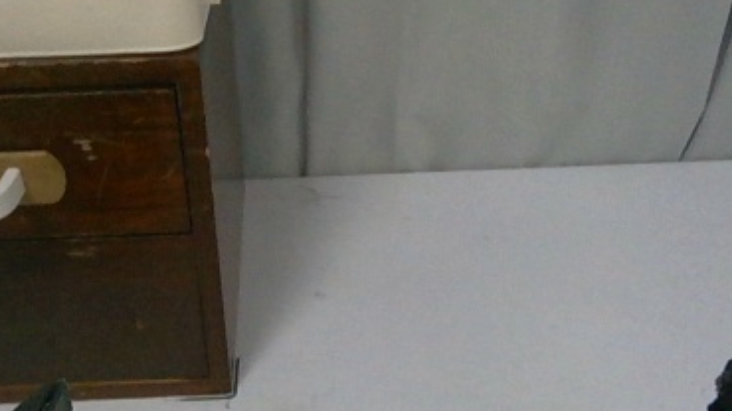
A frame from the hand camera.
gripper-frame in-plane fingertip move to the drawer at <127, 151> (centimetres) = left by 9.0; down by 9.6
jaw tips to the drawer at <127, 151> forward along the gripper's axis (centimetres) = 26.7
